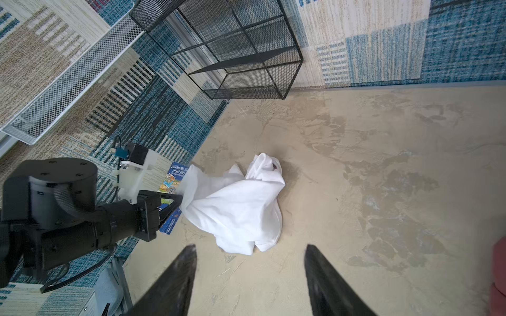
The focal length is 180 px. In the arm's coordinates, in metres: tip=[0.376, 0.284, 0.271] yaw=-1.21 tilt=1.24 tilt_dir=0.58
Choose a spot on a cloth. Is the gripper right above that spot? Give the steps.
Cloth: at (229, 204)
Spot straight below the gripper: (340, 295)
Offset right in the image ≈ -0.160 m
Offset up in the image ≈ 0.147 m
Image right, in the arm's axes = (cos(yaw), sin(yaw)) = (cos(-1.21), sin(-1.21)) = (0.353, -0.936)
Image up, in the arm's axes = (-sin(yaw), cos(yaw)) = (0.936, 0.353)
Move = offset right · image right + offset up · image up = -0.160 · (0.353, -0.936) + 0.147 · (0.936, 0.353) = (0.081, 0.202) m
New position = tip + move = (0.376, 0.284) + (0.081, 0.202) = (0.457, 0.486) m
Distance to move = √(0.081² + 0.202²) = 0.218 m
Lined up (within 0.02 m)? 0.218 ≥ 0.02, so no
